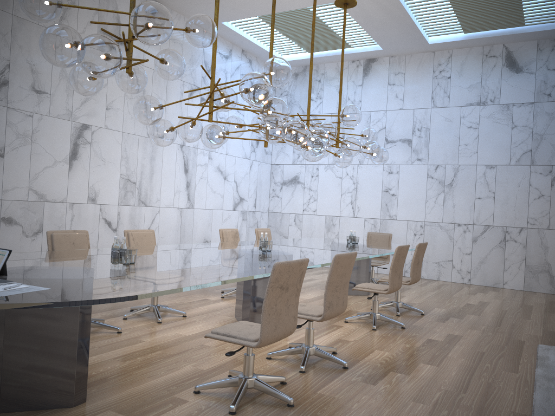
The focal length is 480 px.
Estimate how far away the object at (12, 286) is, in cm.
253.9
